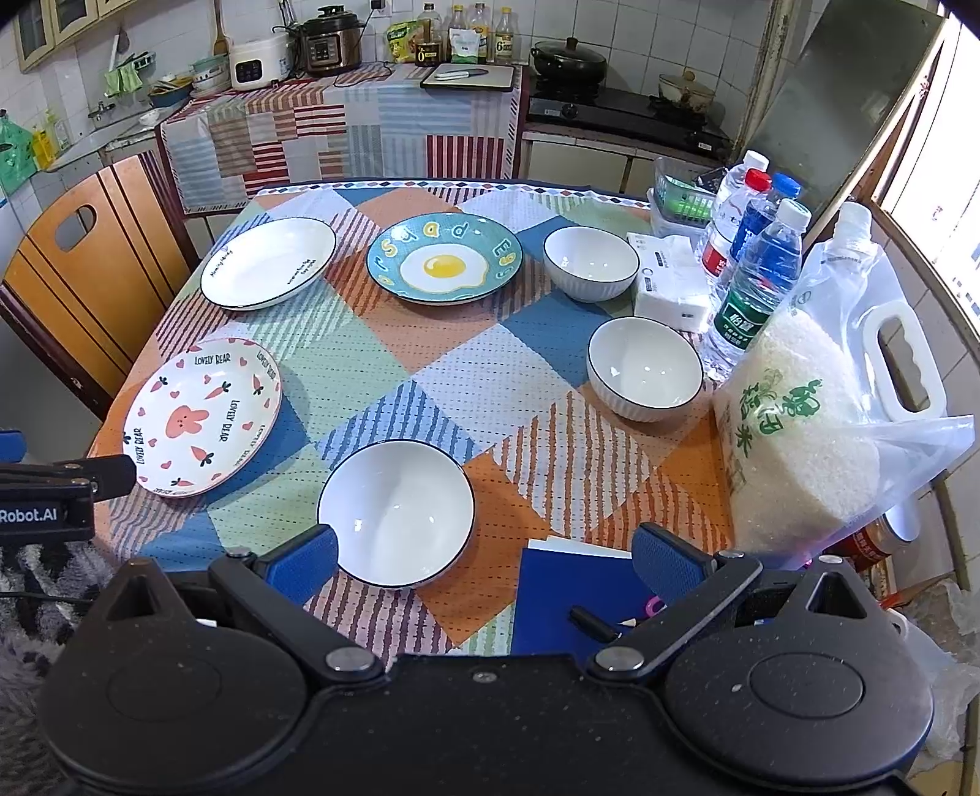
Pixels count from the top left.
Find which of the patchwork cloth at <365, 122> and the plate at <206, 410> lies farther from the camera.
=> The patchwork cloth
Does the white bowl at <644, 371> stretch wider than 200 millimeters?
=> Nope
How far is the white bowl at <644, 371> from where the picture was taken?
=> Roughly 451 millimeters
